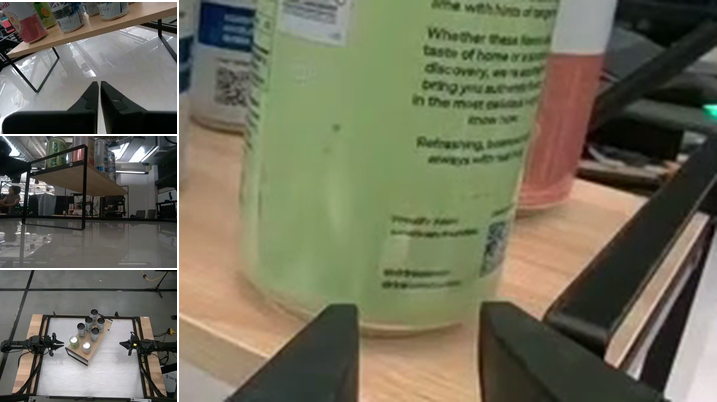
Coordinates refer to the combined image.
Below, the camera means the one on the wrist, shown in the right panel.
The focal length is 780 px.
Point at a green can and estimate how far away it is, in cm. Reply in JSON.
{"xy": [405, 24], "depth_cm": 14.3}
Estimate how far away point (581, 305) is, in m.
0.130
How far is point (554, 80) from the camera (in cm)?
24.8
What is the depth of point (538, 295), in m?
0.215
